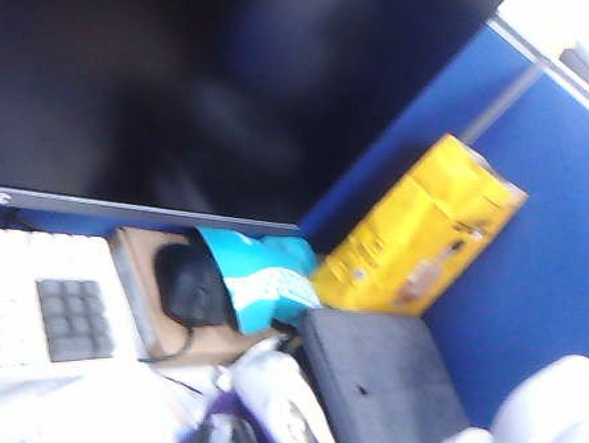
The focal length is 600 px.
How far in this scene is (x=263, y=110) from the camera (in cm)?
44.3

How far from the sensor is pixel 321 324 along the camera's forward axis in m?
0.661

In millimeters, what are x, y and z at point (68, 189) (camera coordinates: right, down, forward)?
(-157, -22, 411)

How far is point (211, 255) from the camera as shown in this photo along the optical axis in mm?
706

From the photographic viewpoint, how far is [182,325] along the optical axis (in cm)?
64.0

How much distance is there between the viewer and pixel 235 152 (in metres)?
0.468

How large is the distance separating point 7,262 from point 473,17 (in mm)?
445

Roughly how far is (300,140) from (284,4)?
5.61 inches

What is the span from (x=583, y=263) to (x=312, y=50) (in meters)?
0.511

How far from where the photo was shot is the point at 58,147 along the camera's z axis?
1.240 ft

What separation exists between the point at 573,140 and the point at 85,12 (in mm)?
674

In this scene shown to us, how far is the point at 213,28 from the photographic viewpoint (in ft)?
1.183

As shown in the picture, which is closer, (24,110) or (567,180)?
(24,110)

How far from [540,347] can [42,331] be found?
0.588 metres

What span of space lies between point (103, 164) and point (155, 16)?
0.389 ft

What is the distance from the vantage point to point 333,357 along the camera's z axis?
0.639 meters

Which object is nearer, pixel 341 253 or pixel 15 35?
pixel 15 35

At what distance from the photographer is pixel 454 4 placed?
462 millimetres

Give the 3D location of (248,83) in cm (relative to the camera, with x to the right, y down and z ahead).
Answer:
(-3.2, -9.6, 41.4)

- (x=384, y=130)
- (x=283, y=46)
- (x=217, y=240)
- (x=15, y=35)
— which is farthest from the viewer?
(x=217, y=240)

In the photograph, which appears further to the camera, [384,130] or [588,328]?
[588,328]

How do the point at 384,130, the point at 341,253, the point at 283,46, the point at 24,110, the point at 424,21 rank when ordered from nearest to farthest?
the point at 24,110 < the point at 283,46 < the point at 424,21 < the point at 384,130 < the point at 341,253

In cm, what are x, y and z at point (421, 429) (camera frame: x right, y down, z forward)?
(14.3, 23.3, 69.5)
